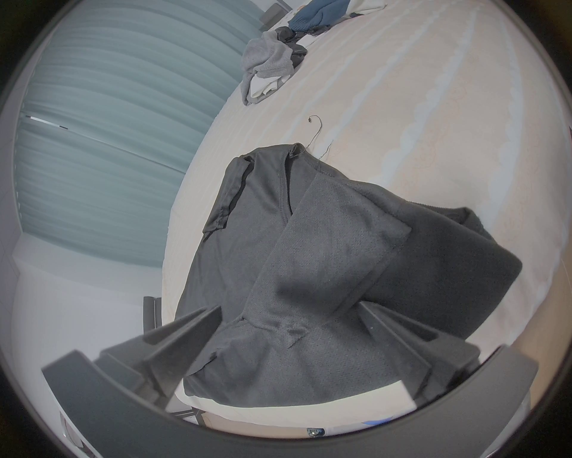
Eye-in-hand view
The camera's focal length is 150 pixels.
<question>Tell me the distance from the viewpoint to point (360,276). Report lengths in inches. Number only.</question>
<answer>3.6</answer>
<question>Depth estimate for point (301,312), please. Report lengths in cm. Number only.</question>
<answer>11.3</answer>
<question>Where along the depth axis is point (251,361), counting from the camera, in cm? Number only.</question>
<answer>13.6</answer>
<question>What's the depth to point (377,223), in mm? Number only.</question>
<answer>94</answer>
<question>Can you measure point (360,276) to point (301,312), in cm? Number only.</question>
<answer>5.5</answer>
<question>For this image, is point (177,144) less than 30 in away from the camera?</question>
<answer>No</answer>
